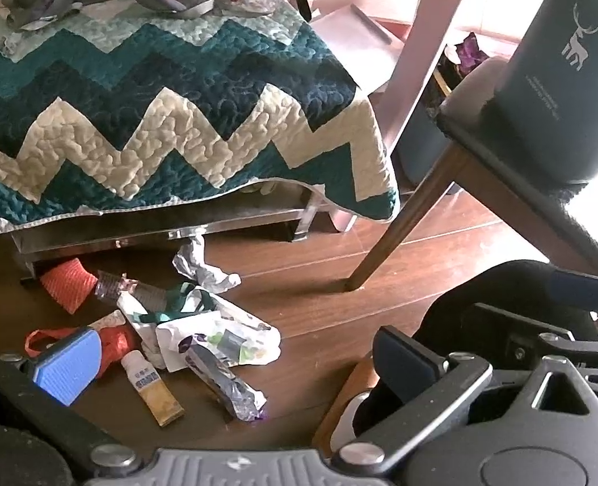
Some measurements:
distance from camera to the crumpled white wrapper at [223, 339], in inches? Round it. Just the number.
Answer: 26
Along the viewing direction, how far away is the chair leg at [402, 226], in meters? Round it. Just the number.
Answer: 0.69
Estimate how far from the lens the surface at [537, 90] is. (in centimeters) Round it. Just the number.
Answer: 48
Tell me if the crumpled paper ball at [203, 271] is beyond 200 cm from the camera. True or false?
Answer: false
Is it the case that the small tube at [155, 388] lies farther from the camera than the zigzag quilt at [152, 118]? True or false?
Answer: true
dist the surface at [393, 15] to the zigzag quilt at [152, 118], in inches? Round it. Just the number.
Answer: 34
